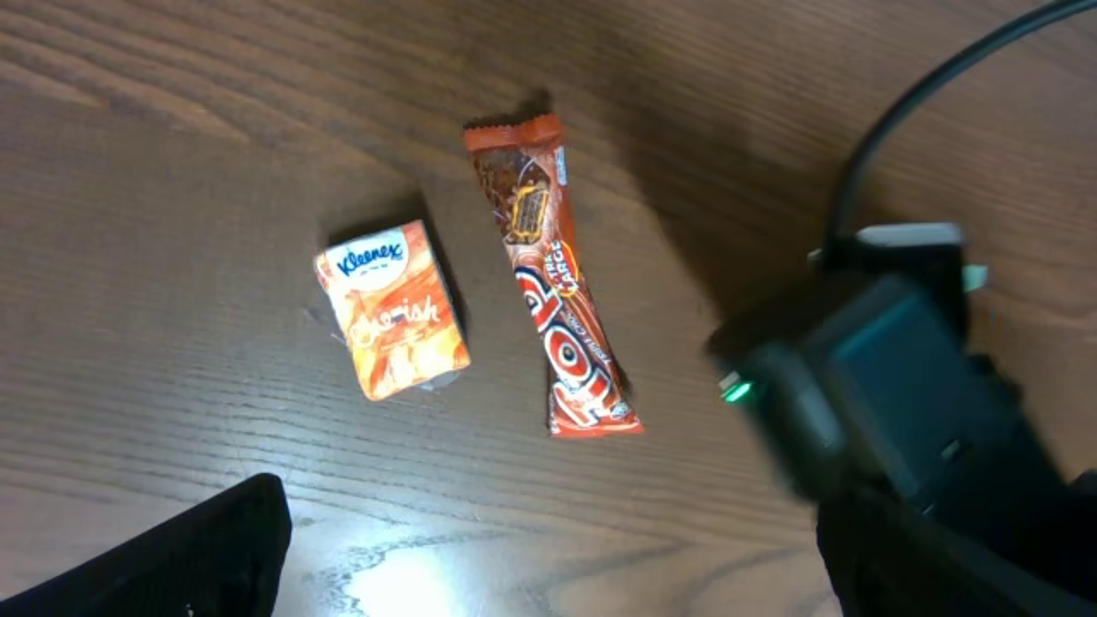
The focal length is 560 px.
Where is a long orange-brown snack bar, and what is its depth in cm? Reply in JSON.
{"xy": [516, 151], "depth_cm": 27.8}
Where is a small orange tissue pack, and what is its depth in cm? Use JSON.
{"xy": [379, 273], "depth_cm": 25.7}
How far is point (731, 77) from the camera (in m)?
0.333
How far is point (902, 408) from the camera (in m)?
0.143
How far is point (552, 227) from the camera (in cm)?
28.1
